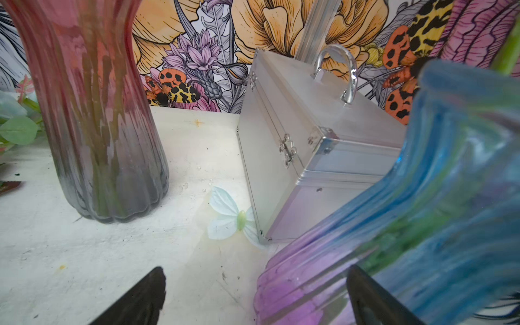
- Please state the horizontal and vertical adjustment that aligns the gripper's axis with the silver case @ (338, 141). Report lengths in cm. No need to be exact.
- Roughly 7 centimetres to the right and 4 centimetres up.
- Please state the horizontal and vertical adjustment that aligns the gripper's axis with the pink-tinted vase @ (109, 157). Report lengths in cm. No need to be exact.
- Roughly 13 centimetres to the left and 3 centimetres up.
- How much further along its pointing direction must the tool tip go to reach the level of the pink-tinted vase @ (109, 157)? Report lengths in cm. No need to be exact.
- I'd say 8 centimetres.
